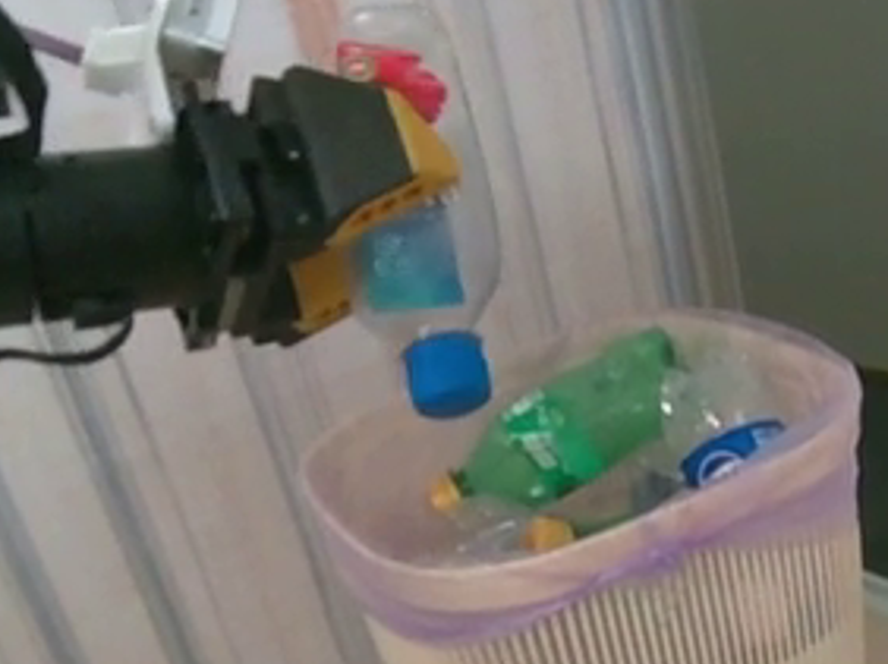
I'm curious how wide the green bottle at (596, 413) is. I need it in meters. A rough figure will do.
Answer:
0.06 meters
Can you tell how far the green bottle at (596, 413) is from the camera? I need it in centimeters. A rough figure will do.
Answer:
68 centimeters
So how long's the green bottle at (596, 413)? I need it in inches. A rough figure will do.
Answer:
6 inches
